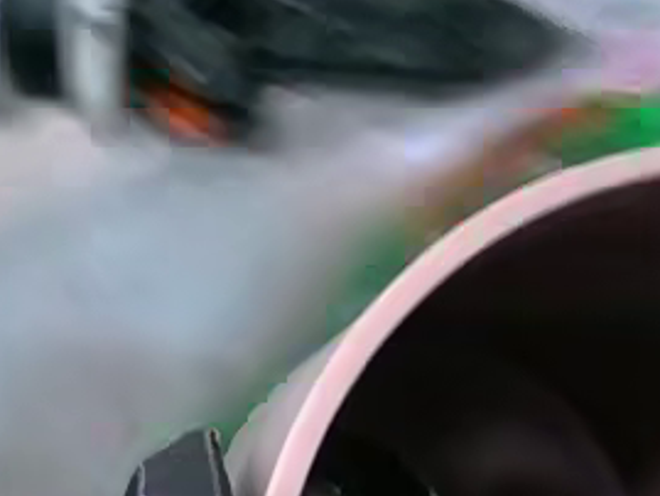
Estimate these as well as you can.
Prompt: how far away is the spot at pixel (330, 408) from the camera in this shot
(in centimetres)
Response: The camera is 6.9 cm from the spot at pixel (330, 408).

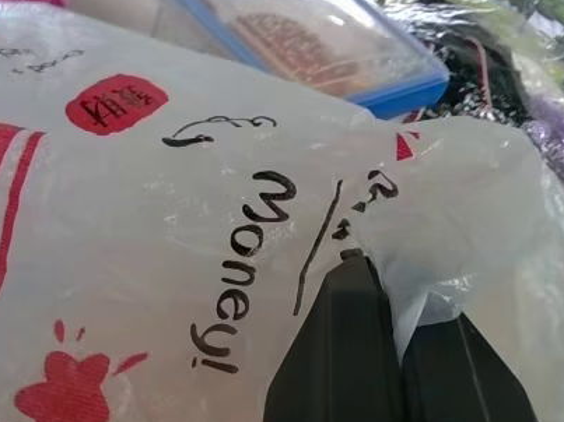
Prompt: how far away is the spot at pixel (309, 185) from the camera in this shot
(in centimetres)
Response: The camera is 12.2 cm from the spot at pixel (309, 185).

